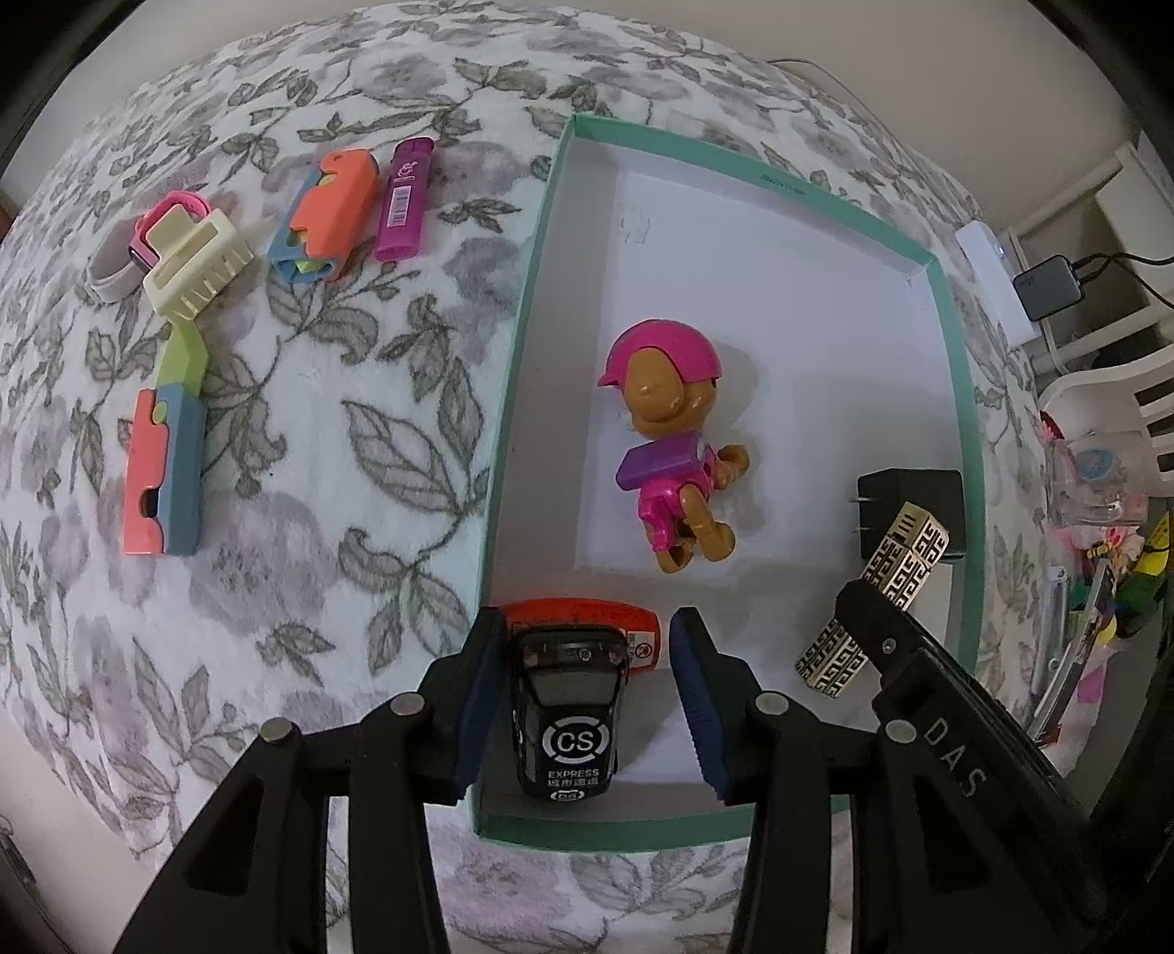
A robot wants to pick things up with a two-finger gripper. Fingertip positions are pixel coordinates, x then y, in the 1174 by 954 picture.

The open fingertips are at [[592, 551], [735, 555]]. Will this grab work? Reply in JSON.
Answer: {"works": true}

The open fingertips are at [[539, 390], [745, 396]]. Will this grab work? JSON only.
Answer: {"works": true}

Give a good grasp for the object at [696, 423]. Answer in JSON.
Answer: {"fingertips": [[574, 420], [765, 441]]}

